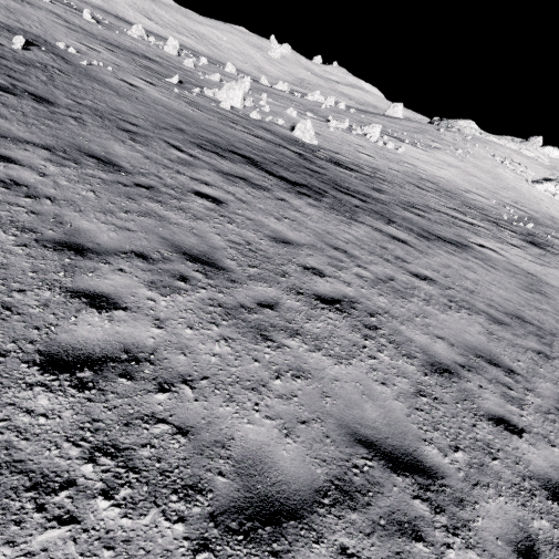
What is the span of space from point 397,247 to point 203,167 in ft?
20.6

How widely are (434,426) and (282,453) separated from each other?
2266 millimetres

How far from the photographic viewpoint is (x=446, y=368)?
575 cm

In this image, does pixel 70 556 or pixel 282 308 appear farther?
pixel 282 308

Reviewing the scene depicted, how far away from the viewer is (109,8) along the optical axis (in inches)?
2629

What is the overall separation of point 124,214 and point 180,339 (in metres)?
3.18

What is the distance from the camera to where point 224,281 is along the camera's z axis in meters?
5.55

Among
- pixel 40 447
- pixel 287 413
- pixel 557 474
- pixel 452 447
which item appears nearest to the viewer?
pixel 40 447

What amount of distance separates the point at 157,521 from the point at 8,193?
17.4 ft

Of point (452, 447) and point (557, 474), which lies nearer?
point (452, 447)

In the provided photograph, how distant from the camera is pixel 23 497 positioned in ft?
7.51

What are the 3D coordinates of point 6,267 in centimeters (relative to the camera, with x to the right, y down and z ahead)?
(-307, -12, 412)

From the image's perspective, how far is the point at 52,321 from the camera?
12.0 ft

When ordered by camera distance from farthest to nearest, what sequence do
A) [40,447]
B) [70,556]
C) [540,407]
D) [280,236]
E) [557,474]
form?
[280,236] > [540,407] > [557,474] > [40,447] > [70,556]

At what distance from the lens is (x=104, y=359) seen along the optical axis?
137 inches

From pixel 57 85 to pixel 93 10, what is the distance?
151 ft

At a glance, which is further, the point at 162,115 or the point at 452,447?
the point at 162,115

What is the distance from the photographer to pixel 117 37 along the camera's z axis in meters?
33.0

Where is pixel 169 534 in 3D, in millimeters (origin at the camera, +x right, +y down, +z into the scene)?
(-768, 1791, 2377)

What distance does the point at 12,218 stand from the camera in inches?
196

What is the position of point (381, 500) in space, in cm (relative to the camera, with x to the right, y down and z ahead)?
(97, 210, 317)

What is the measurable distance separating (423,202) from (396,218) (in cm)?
772

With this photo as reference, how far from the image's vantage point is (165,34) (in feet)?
232
